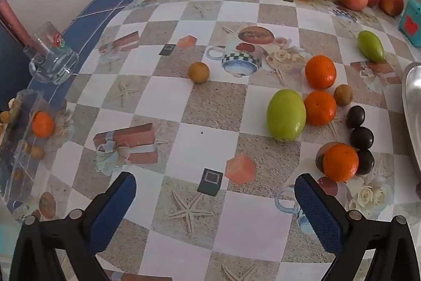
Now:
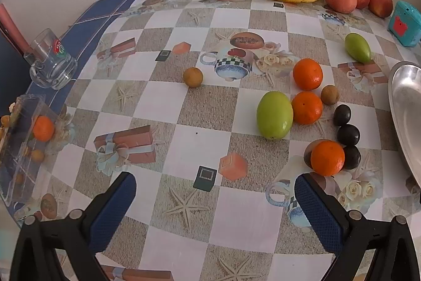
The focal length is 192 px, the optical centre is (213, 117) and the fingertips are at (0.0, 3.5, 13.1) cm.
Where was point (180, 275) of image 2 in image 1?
out of view
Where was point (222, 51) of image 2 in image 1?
[229, 45]
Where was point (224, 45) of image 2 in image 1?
[232, 39]
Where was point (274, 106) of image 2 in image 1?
[286, 106]
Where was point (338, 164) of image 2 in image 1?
[352, 169]
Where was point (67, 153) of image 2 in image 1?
[66, 151]
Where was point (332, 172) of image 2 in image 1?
[346, 178]
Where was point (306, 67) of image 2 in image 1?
[319, 65]
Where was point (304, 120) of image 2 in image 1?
[317, 121]
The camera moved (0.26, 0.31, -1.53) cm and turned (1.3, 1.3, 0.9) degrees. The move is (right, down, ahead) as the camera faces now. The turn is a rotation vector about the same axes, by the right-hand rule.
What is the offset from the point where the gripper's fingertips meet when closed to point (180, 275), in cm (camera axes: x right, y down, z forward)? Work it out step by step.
In image 1: out of view, so can't triangulate
Estimated depth ≈ 14.6 cm
Right of the camera ≈ -3.5 cm
Down from the camera ≈ 16.3 cm
Offset = (right, down, depth) - fingertips = (-3.5, 16.3, 14.6) - (0.0, 3.5, 13.1) = (-3.5, 12.8, 1.5) cm
Would the fingertips close on that exact spot? no
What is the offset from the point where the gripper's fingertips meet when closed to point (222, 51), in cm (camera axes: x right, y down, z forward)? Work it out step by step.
In image 1: (229, 45)
Lens distortion: small
Corrected for the turn = (229, 45) rotated by (-1.3, -1.3, -0.9) degrees = (223, 50)
Disparity in x = 223 - 222 = 1 px, too small to triangulate
Estimated depth ≈ 27.9 cm
Right of the camera ≈ 1.3 cm
Down from the camera ≈ -10.0 cm
Offset = (right, down, depth) - fingertips = (1.3, -10.0, 27.9) - (0.0, 3.5, 13.1) = (1.3, -13.5, 14.8) cm
Would the fingertips close on that exact spot? no
